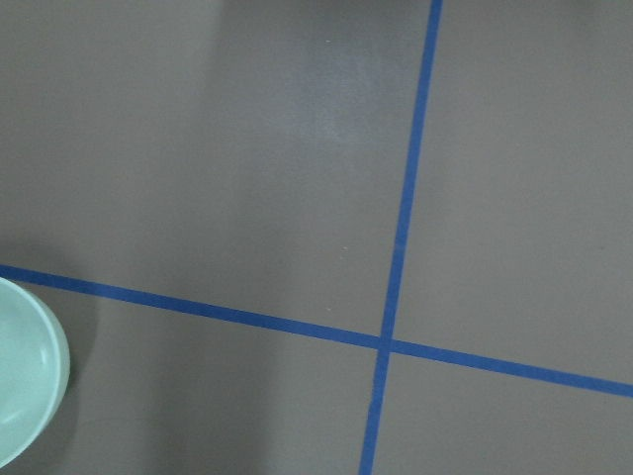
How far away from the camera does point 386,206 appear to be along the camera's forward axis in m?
0.37

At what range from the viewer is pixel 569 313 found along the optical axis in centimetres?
36.6

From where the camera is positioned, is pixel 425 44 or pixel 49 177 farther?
pixel 425 44

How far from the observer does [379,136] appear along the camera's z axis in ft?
1.24

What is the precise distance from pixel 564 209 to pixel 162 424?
0.36 metres

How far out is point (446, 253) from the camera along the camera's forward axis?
369 millimetres

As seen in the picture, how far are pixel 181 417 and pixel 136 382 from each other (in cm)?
4.3

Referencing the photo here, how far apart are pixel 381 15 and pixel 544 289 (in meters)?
0.27

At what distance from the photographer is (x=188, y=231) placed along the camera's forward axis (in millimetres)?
364

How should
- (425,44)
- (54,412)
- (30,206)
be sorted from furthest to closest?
1. (425,44)
2. (30,206)
3. (54,412)

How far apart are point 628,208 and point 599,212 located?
2.5 centimetres

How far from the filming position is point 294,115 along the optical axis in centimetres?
37.9

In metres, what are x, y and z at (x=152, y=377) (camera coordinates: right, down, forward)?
(-0.125, 0.108, 0.349)

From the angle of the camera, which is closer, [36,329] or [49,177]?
[36,329]

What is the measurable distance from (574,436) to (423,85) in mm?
306

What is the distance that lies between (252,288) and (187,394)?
0.09 metres

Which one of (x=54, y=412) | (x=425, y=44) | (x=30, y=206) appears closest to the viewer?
(x=54, y=412)

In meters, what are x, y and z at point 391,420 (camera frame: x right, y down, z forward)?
(0.057, 0.142, 0.351)

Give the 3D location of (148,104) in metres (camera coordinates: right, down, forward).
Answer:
(-0.138, -0.108, 0.376)

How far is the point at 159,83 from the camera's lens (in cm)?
37.8

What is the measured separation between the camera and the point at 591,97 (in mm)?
390

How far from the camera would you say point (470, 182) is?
377 mm

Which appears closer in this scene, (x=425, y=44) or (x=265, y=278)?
(x=265, y=278)
